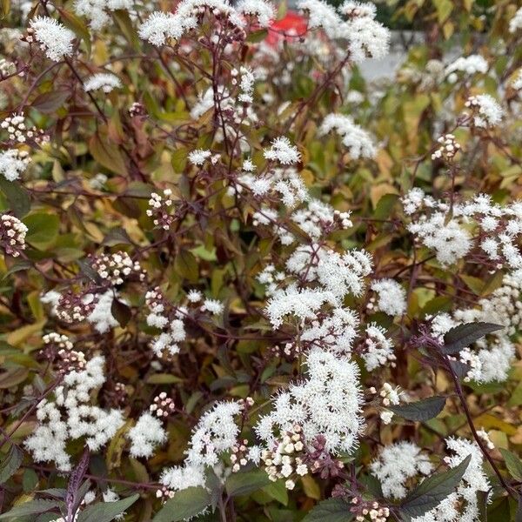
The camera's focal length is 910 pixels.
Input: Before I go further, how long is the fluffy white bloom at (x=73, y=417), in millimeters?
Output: 88 mm
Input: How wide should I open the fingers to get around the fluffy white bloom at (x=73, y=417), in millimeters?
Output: 55 mm
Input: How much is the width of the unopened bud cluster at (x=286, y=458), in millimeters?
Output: 27 mm
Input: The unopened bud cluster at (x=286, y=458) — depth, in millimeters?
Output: 536 mm
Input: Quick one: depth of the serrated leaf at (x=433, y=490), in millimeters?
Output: 538 mm
